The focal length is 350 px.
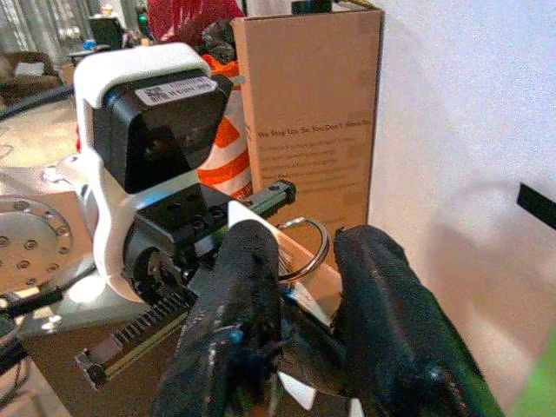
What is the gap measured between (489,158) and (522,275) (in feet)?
0.329

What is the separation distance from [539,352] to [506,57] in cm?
23.3

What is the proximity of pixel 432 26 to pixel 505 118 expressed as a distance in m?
0.139

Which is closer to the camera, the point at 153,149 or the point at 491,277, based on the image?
the point at 153,149

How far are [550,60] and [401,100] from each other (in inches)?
8.00

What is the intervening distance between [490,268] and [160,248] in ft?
0.989

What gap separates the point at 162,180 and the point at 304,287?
8.0cm

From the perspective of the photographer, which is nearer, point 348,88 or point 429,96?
point 429,96

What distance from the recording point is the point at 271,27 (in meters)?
0.435

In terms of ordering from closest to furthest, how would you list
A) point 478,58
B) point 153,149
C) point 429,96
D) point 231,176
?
point 153,149, point 478,58, point 429,96, point 231,176

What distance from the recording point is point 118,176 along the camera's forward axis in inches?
5.14

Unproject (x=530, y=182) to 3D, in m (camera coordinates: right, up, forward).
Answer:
(0.192, 0.015, 0.261)

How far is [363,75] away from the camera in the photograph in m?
0.474

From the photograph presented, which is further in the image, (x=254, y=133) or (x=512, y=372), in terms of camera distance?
(x=254, y=133)

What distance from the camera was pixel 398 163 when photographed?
46.4cm

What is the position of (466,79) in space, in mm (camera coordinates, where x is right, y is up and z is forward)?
(173, 113, 314)

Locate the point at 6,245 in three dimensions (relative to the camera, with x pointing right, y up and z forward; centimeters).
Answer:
(-13.2, -2.1, 17.0)

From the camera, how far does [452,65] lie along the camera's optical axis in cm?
33.2

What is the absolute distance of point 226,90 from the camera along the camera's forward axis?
0.133m

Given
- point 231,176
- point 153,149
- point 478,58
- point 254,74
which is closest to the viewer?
point 153,149

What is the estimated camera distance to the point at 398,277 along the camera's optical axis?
70mm

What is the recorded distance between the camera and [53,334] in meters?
0.599

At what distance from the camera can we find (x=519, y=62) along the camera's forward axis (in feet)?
0.845
